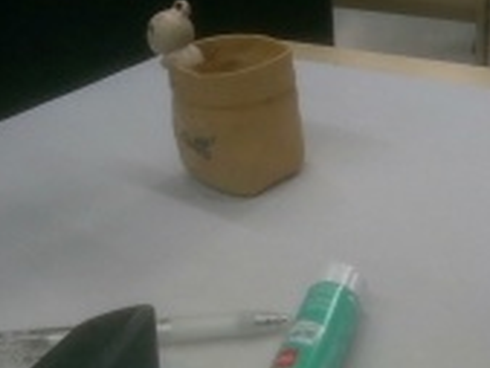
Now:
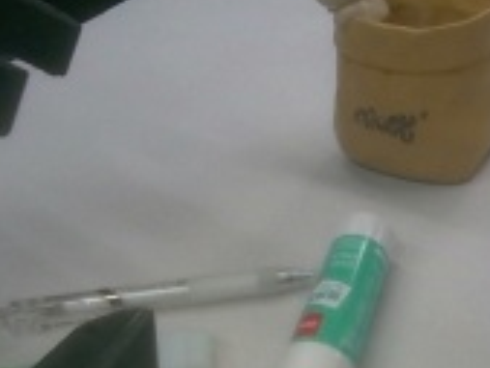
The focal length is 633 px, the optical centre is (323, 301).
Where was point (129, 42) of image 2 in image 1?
[119, 103]
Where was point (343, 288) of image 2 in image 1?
[318, 327]
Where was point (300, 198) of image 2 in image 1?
[278, 250]
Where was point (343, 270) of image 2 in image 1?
[319, 312]
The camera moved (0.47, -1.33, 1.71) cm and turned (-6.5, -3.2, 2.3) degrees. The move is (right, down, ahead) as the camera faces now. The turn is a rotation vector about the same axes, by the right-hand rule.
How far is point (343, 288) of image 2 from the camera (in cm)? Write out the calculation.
Same point in image 1: (318, 327)
Lens distortion: small
Corrected for the turn = (318, 327) rotated by (6.5, 3.2, -2.3) degrees = (353, 255)
Parallax in y = 255 - 288 = -33 px
Pixels from centre = 255 - 301 = -46 px
Depth = (focal length * move down - pixels from centre * move ahead) / parallax = (633 * (-1.33) - (-46) * 1.71) / (-33) = (-841.89 - (-78.66)) / (-33) = -763.23 / (-33) = 23.1 cm
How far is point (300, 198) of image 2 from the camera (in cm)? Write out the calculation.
Same point in image 1: (278, 250)
Lens distortion: small
Corrected for the turn = (278, 250) rotated by (6.5, 3.2, -2.3) degrees = (310, 178)
Parallax in y = 178 - 198 = -20 px
Pixels from centre = 178 - 301 = -123 px
Depth = (focal length * move down - pixels from centre * move ahead) / parallax = (633 * (-1.33) - (-123) * 1.71) / (-20) = (-841.89 - (-210.33)) / (-20) = -631.56 / (-20) = 31.6 cm
